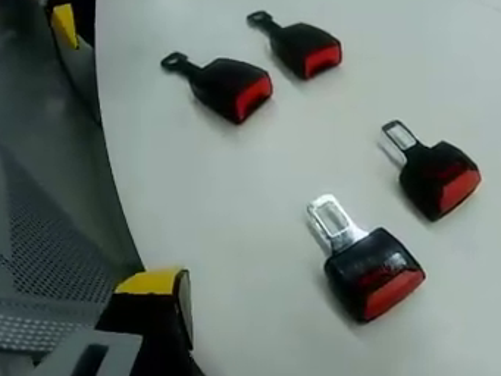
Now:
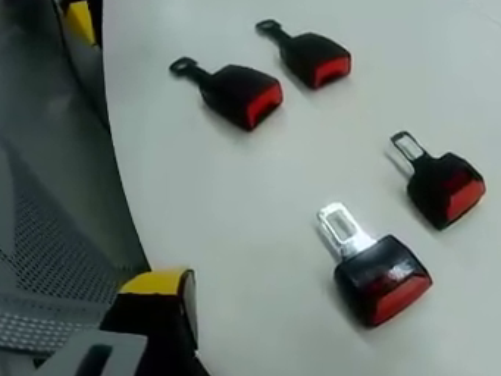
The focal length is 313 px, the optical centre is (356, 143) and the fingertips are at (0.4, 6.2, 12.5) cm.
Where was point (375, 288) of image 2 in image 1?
[366, 282]
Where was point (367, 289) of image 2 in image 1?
[358, 283]
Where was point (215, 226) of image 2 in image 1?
[206, 221]
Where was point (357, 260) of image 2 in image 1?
[348, 254]
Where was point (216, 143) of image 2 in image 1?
[207, 137]
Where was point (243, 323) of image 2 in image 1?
[236, 319]
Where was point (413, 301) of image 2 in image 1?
[406, 296]
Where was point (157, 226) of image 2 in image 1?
[152, 225]
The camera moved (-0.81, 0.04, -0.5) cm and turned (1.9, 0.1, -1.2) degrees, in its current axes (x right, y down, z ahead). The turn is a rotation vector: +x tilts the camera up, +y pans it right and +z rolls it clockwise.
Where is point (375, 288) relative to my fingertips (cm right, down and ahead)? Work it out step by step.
In image 1: (366, 282)
Lens distortion: too large to triangulate
Depth ≈ 17.6 cm
Right of the camera ≈ 1.1 cm
Down from the camera ≈ 8.9 cm
Offset = (right, down, depth) − fingertips = (1.1, 8.9, 17.6) − (0.4, 6.2, 12.5) = (0.7, 2.7, 5.1) cm
Between the fingers? no
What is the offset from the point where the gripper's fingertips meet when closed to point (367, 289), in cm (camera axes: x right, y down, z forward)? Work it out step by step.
In image 1: (358, 283)
Lens distortion: too large to triangulate
Depth ≈ 17.5 cm
Right of the camera ≈ 0.7 cm
Down from the camera ≈ 8.9 cm
Offset = (right, down, depth) − fingertips = (0.7, 8.9, 17.5) − (0.4, 6.2, 12.5) = (0.3, 2.7, 5.0) cm
Between the fingers? no
